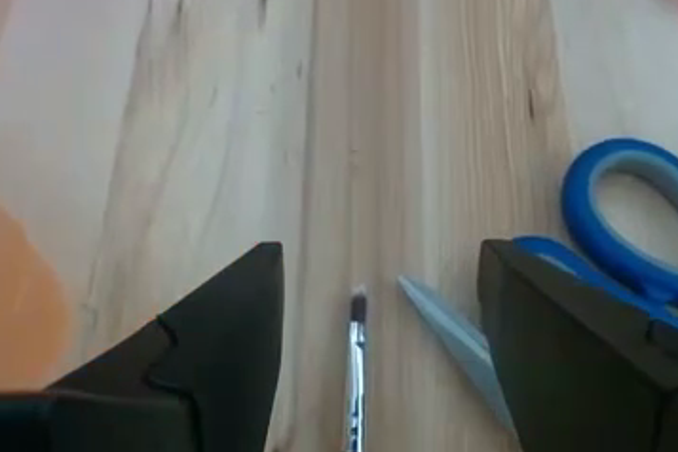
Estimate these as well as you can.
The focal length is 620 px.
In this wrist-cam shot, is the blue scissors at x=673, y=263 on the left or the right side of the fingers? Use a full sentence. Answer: Horizontally, the blue scissors at x=673, y=263 is offset from the gripper to the right.
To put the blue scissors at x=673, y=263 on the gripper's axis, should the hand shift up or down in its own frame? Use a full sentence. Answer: In the gripper's frame, the vertical direction toward the blue scissors at x=673, y=263 is down.
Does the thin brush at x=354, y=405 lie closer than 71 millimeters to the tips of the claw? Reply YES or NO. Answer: YES.
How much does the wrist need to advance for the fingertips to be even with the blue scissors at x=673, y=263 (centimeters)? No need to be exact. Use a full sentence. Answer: Measured along the approach axis, the fingertips are short of the blue scissors at x=673, y=263 by 5 centimeters.
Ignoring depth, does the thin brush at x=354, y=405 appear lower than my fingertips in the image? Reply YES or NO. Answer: YES.
